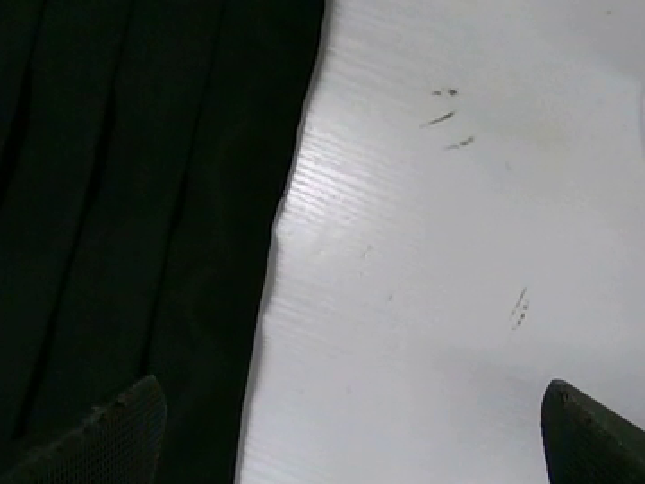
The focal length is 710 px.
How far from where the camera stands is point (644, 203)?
11.32 inches

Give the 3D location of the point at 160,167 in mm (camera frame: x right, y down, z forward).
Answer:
(-73, -33, 328)

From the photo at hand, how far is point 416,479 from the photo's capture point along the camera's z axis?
31.1 cm

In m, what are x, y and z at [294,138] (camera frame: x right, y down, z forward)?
(-0.012, -0.045, 0.321)

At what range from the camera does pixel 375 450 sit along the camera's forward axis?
0.315 m

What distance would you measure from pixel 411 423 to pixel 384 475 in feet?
0.091

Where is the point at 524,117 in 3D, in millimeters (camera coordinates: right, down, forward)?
(86, -53, 299)

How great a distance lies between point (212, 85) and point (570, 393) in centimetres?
23.6

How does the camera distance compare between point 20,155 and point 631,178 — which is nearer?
point 631,178

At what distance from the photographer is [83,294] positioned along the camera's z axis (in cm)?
33.4

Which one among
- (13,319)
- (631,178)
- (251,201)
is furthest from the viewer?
(13,319)

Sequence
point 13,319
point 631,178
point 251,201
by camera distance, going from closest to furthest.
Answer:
1. point 631,178
2. point 251,201
3. point 13,319

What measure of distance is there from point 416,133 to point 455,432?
0.134 metres

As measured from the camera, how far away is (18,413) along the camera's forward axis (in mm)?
340

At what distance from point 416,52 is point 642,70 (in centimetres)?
9.5

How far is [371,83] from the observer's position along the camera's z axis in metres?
0.314

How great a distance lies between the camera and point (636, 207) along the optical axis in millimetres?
288

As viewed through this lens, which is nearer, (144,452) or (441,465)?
(144,452)

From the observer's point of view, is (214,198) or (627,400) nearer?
(627,400)

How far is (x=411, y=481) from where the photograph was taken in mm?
311

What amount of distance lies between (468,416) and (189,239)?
0.149 m

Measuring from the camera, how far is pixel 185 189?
0.325 meters

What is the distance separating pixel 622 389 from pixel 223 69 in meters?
0.223
